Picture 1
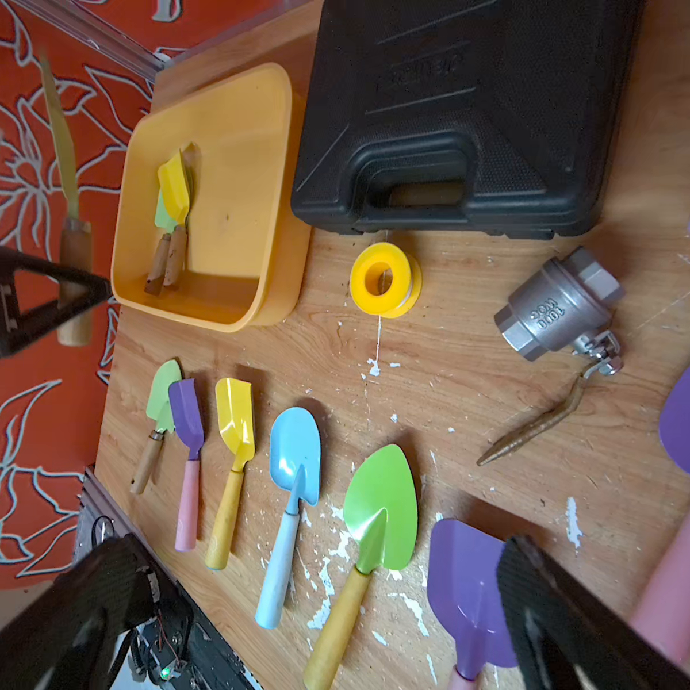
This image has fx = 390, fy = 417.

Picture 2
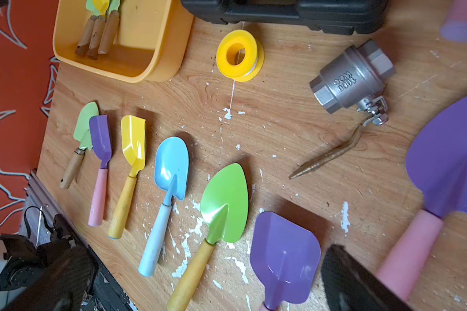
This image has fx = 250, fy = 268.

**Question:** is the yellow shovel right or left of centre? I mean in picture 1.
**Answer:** Left.

